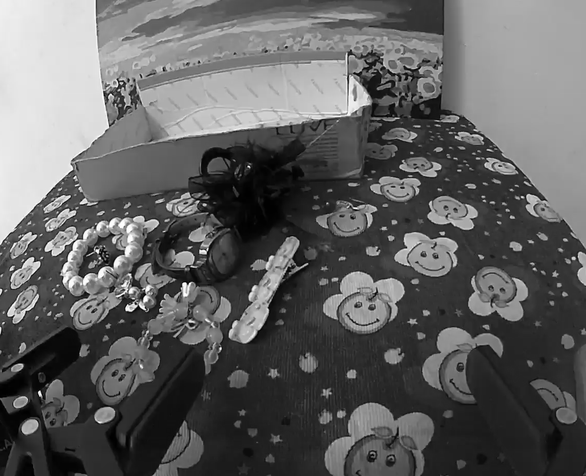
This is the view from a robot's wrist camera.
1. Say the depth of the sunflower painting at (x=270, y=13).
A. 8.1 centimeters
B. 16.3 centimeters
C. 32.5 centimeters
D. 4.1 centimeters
C
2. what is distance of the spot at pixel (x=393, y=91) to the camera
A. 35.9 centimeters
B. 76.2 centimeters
A
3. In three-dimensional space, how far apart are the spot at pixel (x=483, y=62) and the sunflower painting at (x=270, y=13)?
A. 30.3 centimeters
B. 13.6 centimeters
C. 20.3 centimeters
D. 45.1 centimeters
A
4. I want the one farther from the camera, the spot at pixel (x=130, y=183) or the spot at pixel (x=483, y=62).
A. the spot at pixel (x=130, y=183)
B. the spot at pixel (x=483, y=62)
B
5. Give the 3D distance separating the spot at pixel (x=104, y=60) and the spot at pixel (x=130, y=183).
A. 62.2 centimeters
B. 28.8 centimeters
B
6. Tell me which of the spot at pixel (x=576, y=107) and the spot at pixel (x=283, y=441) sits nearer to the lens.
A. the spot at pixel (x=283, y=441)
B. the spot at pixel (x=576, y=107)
A
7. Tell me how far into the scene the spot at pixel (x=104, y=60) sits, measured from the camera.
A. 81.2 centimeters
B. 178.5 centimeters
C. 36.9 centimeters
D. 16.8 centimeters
C
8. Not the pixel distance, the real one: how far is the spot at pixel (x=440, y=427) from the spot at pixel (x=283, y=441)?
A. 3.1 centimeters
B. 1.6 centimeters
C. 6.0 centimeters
C
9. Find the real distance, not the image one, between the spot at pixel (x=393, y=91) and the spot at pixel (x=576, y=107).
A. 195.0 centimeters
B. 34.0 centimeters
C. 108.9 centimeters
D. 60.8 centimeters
B
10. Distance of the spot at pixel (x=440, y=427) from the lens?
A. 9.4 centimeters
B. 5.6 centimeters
A
